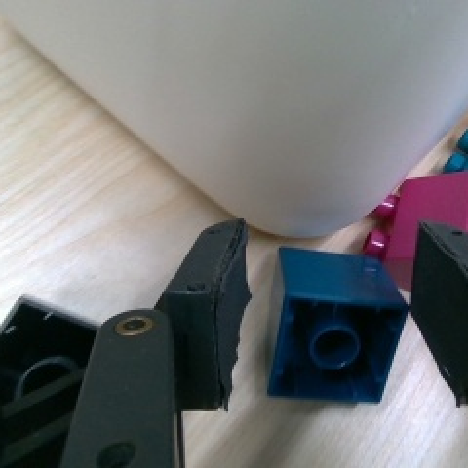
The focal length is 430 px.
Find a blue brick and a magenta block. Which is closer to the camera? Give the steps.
Blue brick: at (344, 311), depth ≈ 9.7 cm
Magenta block: at (459, 199), depth ≈ 12.6 cm
Compare the depths: 9.7 < 12.6
Answer: blue brick
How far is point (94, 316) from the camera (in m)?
0.121
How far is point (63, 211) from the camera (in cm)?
13.3
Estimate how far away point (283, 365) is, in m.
0.113
